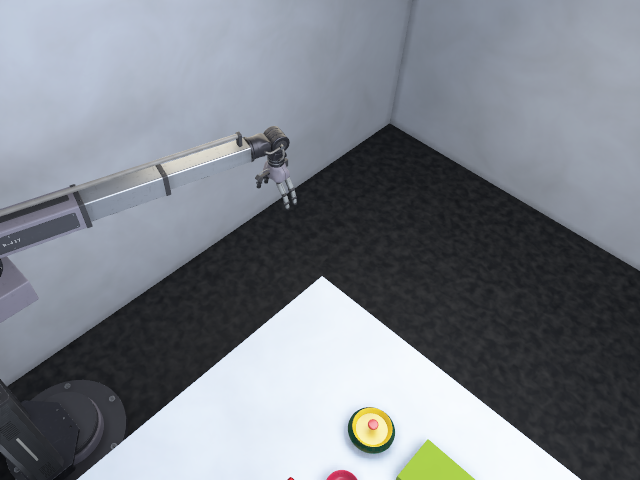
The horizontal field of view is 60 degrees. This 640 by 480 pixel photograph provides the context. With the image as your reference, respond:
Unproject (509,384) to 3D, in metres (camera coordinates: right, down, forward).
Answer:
(0.900, 0.687, 2.637)

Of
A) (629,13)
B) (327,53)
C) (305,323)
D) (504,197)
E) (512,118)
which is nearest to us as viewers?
(305,323)

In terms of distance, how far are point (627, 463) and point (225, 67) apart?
2.46 m

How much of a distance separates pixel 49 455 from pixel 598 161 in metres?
2.90

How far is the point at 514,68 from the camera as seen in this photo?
3.00 meters

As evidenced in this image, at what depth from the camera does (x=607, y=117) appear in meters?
2.79

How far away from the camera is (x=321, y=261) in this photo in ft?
10.02

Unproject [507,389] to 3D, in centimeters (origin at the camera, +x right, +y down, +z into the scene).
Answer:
(88.5, 70.6, 262.0)

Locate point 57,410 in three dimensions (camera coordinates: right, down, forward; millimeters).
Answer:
(-1078, 700, 2278)

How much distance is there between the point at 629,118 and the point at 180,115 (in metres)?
2.14

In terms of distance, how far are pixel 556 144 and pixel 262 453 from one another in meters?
2.36

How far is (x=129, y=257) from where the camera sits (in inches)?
103.40

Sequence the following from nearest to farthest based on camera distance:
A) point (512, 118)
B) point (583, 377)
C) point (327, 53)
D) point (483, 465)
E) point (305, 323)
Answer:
point (483, 465), point (305, 323), point (583, 377), point (327, 53), point (512, 118)

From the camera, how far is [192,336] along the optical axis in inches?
106.75

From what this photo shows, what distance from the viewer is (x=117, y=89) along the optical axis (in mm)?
2050

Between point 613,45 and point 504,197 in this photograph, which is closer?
point 613,45

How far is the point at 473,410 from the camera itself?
5.774 feet

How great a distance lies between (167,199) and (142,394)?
35.29 inches

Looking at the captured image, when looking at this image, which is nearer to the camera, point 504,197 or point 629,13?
point 629,13

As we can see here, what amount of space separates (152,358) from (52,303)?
0.51 m

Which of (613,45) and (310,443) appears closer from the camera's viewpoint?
(310,443)

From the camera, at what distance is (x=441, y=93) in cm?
342.9

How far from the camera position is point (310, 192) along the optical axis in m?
3.40
